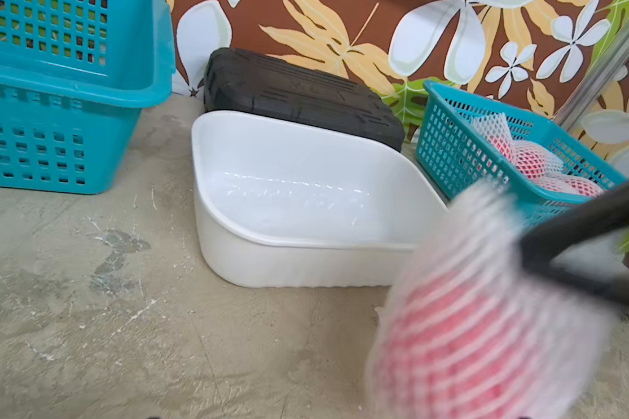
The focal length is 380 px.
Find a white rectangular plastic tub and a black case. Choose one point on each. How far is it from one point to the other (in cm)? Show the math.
White rectangular plastic tub: at (316, 208), depth ≈ 41.0 cm
Black case: at (252, 83), depth ≈ 41.1 cm
Gap across the image ≈ 14.4 cm
Depth gap = 41.1 - 41.0 = 0.1 cm
Distance = √(gap across the image² + depth gap²) = √(14.4² + 0.1²) = 14.4 cm
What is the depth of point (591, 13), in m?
0.663
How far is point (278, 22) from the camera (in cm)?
49.8
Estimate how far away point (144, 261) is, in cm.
28.2
